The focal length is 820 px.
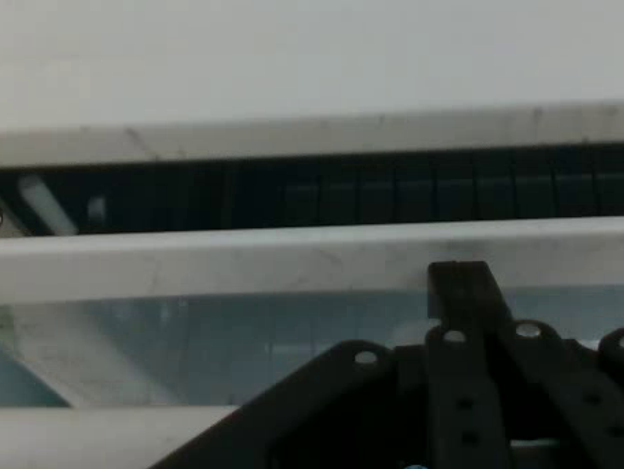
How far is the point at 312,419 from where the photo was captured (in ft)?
0.41

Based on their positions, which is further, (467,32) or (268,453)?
(467,32)

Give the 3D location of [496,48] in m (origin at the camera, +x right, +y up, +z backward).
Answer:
(0.042, 0.042, -0.185)

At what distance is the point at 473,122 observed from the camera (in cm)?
18.1

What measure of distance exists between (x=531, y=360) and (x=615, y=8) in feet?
0.30

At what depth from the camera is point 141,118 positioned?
0.629 feet

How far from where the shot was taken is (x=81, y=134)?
0.20m

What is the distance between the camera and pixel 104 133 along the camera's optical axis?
194 mm

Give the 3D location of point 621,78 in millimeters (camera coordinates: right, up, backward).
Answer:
(67, 34, -175)

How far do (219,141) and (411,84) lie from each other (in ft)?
0.15

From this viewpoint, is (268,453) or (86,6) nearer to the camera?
(268,453)

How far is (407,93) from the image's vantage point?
0.18 m

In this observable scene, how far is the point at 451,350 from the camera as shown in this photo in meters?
0.14

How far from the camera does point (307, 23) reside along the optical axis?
199 mm

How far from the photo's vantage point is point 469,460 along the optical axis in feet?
0.35

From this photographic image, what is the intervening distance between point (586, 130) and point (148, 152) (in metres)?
0.10

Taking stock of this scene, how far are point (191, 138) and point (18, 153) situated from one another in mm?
44

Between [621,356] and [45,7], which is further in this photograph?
[45,7]

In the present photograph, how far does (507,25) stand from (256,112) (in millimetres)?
61

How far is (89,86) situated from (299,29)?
0.05 metres

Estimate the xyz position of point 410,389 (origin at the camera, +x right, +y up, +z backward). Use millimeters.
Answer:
(17, -26, -139)
